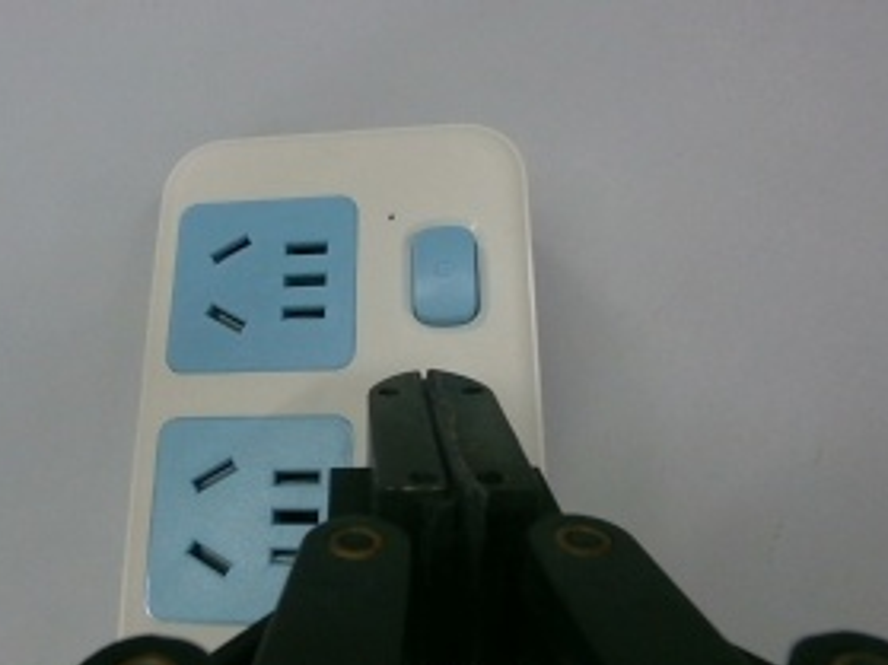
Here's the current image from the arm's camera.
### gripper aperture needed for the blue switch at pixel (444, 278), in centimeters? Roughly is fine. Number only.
1

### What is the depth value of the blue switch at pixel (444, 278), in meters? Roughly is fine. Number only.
0.12

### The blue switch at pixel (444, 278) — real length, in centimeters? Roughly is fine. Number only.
2

